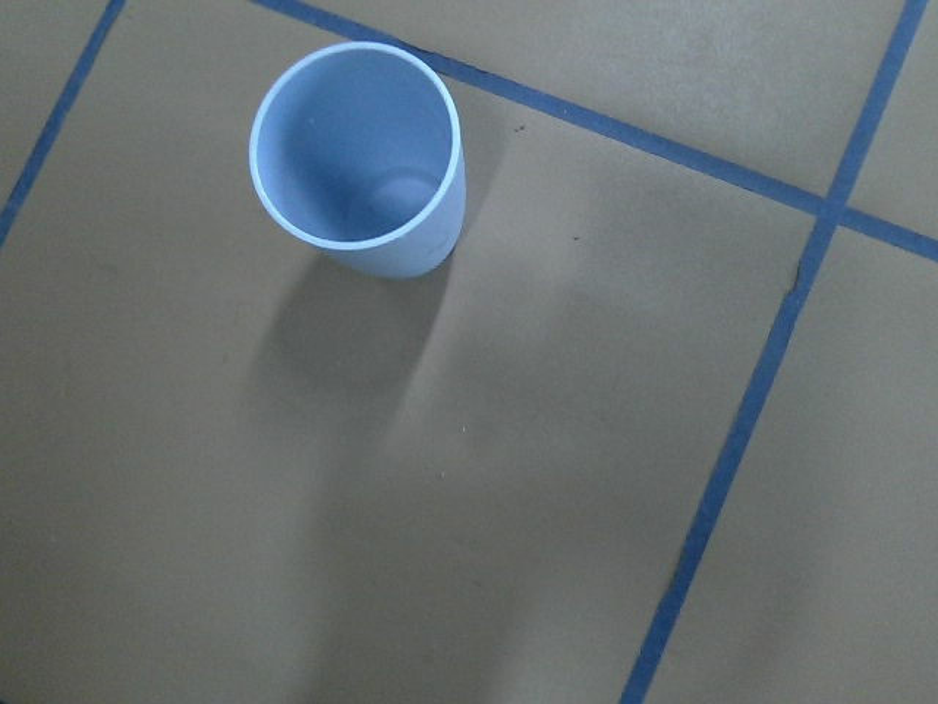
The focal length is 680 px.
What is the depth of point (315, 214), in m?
0.304
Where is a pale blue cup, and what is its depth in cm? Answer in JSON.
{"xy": [356, 145], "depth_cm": 31.5}
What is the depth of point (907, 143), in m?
0.332
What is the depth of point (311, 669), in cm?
33.0
